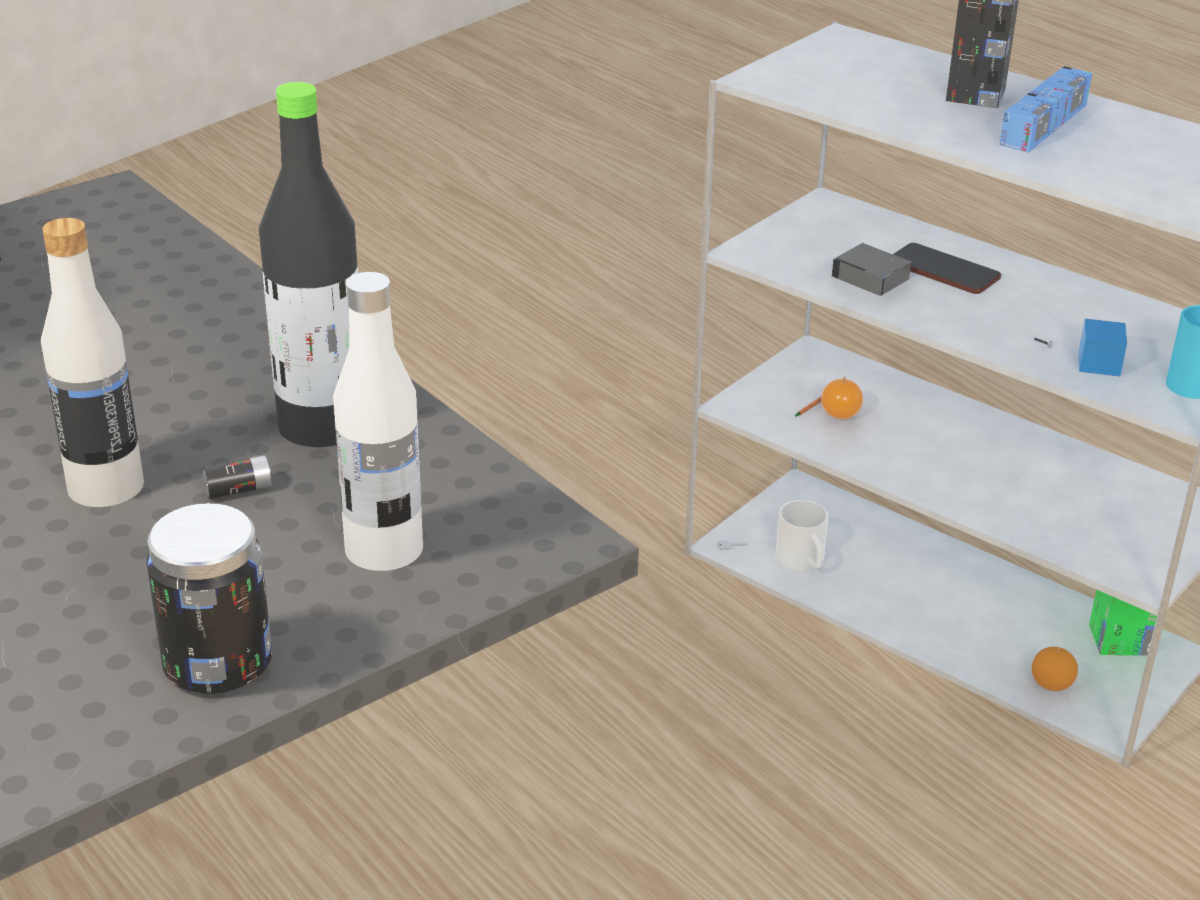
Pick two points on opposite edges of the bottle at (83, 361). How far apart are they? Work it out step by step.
True size: about 5.8 cm
Endpoints: (46, 368), (124, 355)
Apparent size = sqrt((124 - 46)^2 + (368 - 355)^2) = 79 px
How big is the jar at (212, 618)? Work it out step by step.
True size: about 12.9 cm
Endpoints: (196, 505), (223, 691)
Apparent size = sqrt((223 - 196)^2 + (691 - 505)^2) = 188 px
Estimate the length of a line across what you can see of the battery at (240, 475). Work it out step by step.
True size: about 5.1 cm
Endpoints: (204, 483), (269, 470)
Apparent size = sqrt((269 - 204)^2 + (483 - 470)^2) = 66 px
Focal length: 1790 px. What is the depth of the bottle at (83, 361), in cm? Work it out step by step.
Depth = focal length * true size / apparent size = 1790 * 5.8 / 79 = 131.4 cm
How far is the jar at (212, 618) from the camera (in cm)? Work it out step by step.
Depth = focal length * true size / apparent size = 1790 * 12.9 / 188 = 122.8 cm
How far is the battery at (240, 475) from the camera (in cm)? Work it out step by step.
Depth = focal length * true size / apparent size = 1790 * 5.1 / 66 = 138.3 cm
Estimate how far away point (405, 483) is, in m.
1.324
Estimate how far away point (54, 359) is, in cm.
135.0
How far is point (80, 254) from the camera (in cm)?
132.1
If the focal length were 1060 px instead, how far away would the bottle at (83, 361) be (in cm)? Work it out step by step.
Depth = focal length * true size / apparent size = 1060 * 5.8 / 79 = 77.8 cm
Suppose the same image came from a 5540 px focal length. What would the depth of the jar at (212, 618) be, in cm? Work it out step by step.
Depth = focal length * true size / apparent size = 5540 * 12.9 / 188 = 380.1 cm
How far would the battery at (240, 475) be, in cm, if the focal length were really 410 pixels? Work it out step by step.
Depth = focal length * true size / apparent size = 410 * 5.1 / 66 = 31.7 cm
